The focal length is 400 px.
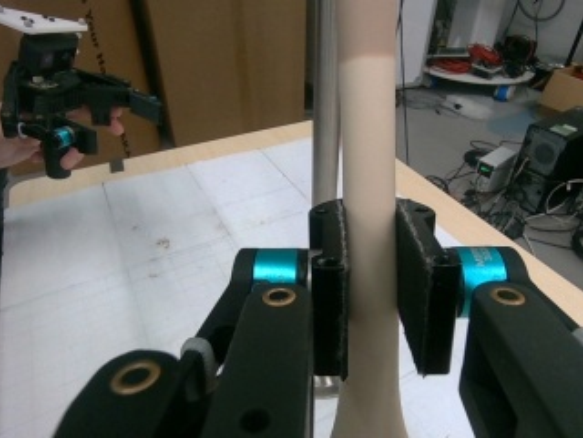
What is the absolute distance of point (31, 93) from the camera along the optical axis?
0.39 meters

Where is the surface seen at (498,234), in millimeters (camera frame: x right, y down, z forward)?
(284, 21, 519)

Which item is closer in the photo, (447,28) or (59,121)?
(59,121)

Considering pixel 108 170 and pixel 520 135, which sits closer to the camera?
pixel 108 170

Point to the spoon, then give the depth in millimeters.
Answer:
[367,183], 92 millimeters

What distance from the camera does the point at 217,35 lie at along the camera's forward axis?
5.827 ft

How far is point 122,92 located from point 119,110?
1.09 inches

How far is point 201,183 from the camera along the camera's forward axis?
626 millimetres

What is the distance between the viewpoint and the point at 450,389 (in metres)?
0.35

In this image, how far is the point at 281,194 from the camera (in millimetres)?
599

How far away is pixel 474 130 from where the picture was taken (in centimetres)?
240.8

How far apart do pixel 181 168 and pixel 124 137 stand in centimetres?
125.0

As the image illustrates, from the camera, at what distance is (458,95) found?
9.430ft

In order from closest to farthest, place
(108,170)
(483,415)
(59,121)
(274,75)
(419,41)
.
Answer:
(483,415) → (59,121) → (108,170) → (274,75) → (419,41)

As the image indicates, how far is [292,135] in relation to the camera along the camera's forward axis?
0.78 metres

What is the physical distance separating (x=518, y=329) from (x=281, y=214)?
50.6 cm

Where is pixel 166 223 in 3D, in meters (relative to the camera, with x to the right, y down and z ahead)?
(-0.165, 0.006, 0.546)

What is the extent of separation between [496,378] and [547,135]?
1789 mm
